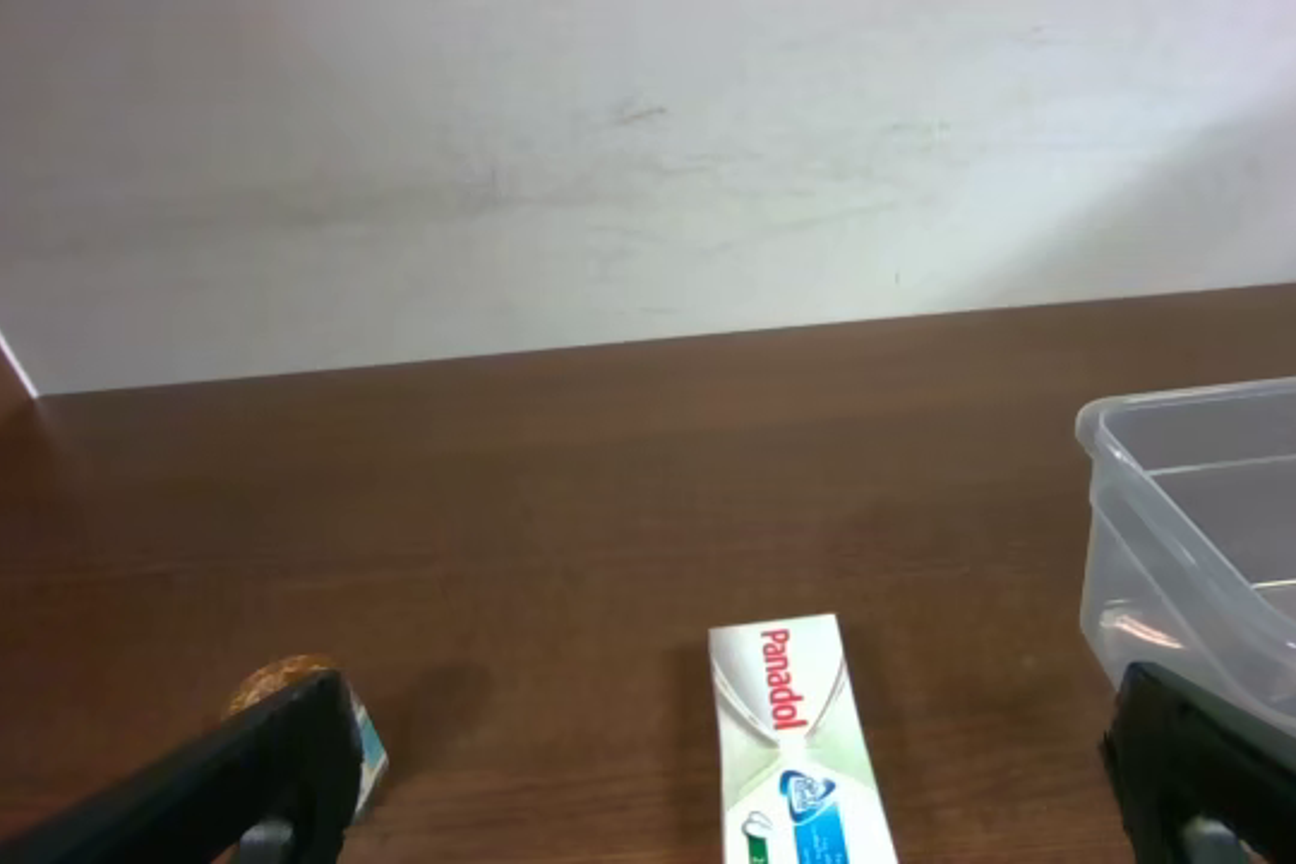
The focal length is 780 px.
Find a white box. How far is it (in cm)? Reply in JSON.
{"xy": [800, 788], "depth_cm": 24.0}
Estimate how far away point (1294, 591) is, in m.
0.333
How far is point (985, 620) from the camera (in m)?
0.335
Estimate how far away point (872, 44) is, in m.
0.531
